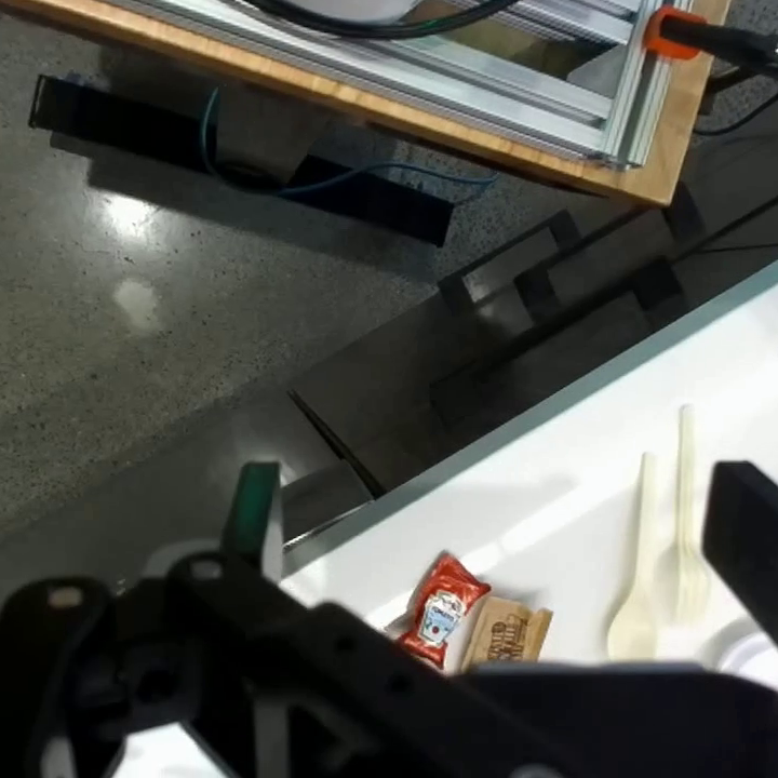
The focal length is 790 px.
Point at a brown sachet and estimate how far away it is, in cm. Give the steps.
Pixel: (511, 625)
Edge pixels: (472, 631), (540, 651)
Size in pixels = sqrt((540 - 472)**2 + (651 - 631)**2) = 71 px
Real size ~ 4.7 cm
Distance from the camera = focal length * real size / size in pixels = 790 * 4.7 / 71 = 52.3 cm
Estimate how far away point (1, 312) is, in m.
1.302
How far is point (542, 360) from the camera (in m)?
0.631
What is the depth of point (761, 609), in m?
0.138
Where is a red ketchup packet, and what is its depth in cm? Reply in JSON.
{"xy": [450, 590], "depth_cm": 50.3}
